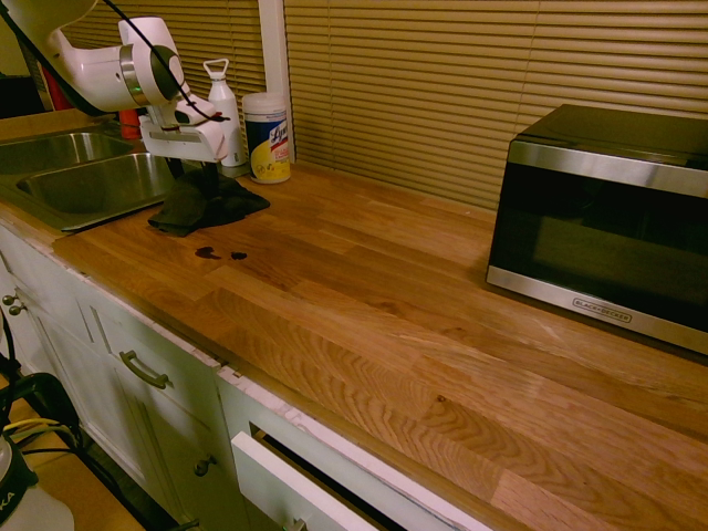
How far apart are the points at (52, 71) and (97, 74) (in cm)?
6.2
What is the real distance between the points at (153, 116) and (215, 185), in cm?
16.8
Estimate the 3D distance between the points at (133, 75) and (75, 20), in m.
0.153
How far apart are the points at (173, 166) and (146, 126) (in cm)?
9.0
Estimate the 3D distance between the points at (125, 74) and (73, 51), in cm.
7.6
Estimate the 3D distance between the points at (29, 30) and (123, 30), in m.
0.212
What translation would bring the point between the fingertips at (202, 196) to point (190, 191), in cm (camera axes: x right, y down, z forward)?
-3.3, -1.2, 1.7
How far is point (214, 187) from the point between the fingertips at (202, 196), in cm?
6.0
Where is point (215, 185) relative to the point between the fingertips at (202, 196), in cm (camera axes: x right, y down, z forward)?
4.1, -1.6, -4.4
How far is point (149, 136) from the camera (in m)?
0.891
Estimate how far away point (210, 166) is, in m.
0.874
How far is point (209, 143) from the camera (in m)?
0.816
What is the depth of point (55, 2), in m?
0.489
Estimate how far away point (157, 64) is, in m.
0.685
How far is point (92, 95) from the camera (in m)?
0.688
